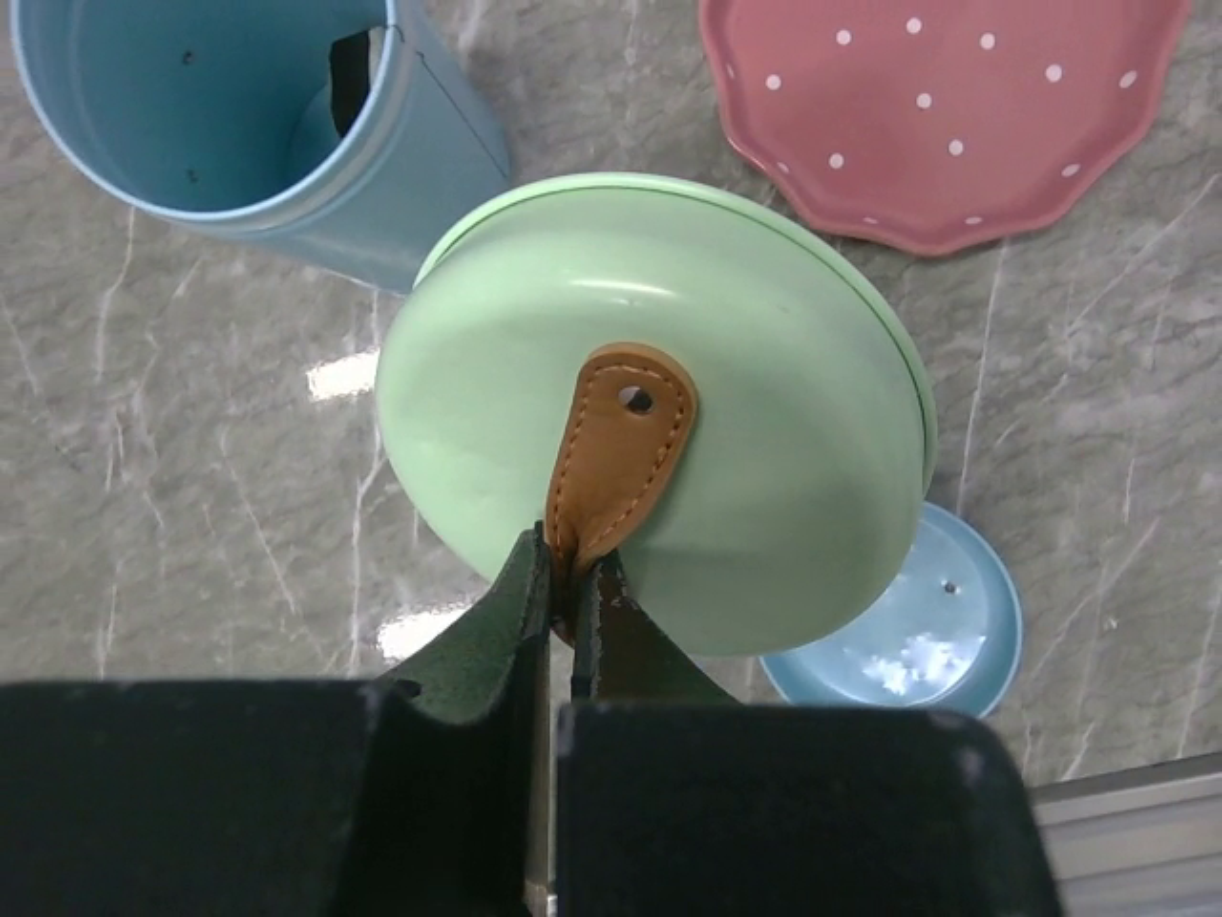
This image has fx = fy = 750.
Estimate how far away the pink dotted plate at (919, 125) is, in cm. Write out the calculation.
Physical size ~ 17.4 cm
Opposite edges: (724, 127), (1148, 127)
Size in the image = 1148 - 724 = 424 px
Depth = focal length * physical size / size in the image = 750 * 17.4 / 424 = 30.8 cm
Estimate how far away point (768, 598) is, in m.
0.142
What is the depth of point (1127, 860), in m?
0.358
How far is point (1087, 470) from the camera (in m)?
0.344
